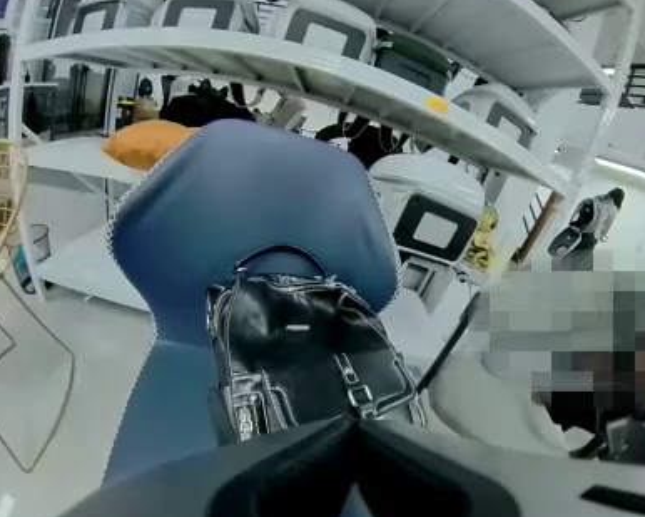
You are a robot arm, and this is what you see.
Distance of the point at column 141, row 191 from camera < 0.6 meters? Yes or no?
yes
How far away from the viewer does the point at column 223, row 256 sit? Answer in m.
0.399
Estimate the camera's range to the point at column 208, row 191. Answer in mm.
372
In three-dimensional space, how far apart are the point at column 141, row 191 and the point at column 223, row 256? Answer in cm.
15.5
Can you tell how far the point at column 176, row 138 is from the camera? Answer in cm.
57.9
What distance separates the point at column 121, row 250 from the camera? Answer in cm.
31.9
